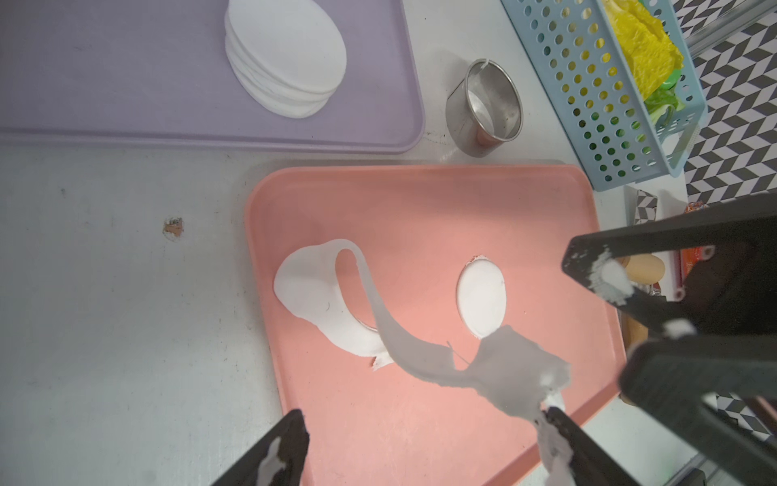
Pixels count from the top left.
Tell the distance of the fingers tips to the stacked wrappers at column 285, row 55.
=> 200 millimeters in a straight line.
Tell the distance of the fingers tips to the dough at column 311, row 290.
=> 122 millimeters in a straight line.
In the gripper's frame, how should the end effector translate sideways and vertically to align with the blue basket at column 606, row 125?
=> The alignment correction needed for the blue basket at column 606, row 125 in the end effector's frame is 244 millimeters to the right and 70 millimeters up.
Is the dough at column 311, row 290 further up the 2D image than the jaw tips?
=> Yes.
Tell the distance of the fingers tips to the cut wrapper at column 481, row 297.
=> 186 millimeters in a straight line.
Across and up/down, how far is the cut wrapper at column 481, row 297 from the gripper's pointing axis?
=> To line the gripper up with the cut wrapper at column 481, row 297 in its own frame, it should move 75 millimeters to the right and 67 millimeters down.
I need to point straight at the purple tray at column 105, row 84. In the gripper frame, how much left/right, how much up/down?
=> Move the gripper 171 millimeters to the left and 99 millimeters up.
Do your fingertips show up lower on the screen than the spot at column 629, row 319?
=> Yes.
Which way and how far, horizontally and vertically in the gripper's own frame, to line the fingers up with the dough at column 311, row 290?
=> In the gripper frame, pointing the fingers straight at the dough at column 311, row 290 calls for a shift of 66 millimeters to the left and 22 millimeters down.
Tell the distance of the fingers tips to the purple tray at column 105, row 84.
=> 230 millimeters in a straight line.
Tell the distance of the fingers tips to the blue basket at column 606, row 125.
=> 391 millimeters in a straight line.
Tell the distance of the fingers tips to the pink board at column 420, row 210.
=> 177 millimeters in a straight line.
